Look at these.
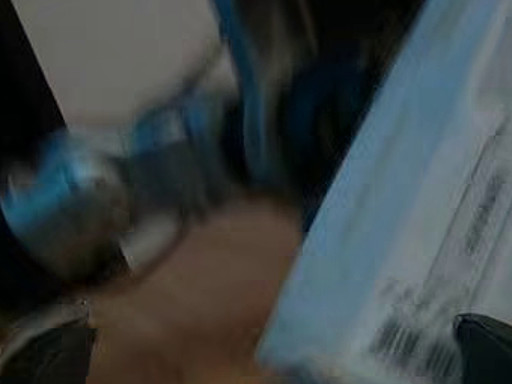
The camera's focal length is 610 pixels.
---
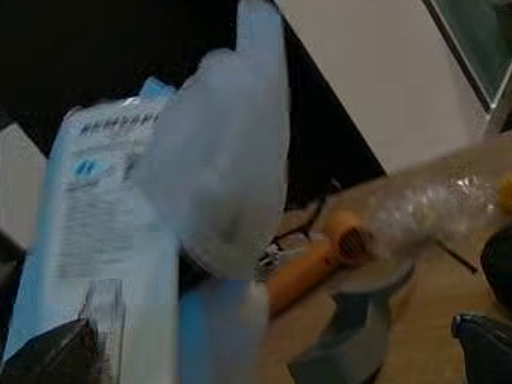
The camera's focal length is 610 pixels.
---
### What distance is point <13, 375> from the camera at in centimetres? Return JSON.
{"answer_cm": 8.1}

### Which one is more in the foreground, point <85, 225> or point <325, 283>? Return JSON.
{"answer": "point <85, 225>"}

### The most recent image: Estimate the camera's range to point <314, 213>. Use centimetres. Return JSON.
{"answer_cm": 69.1}

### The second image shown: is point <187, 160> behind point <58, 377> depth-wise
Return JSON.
{"answer": true}

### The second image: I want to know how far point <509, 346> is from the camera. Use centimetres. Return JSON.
{"answer_cm": 9.0}

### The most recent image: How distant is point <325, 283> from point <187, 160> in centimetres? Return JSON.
{"answer_cm": 42.2}

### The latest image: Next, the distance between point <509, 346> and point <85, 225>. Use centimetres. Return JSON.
{"answer_cm": 10.1}

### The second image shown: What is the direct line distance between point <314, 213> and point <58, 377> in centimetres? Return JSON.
{"answer_cm": 61.2}

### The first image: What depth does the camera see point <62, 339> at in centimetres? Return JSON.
{"answer_cm": 9.3}

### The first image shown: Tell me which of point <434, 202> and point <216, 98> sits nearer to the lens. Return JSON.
{"answer": "point <434, 202>"}

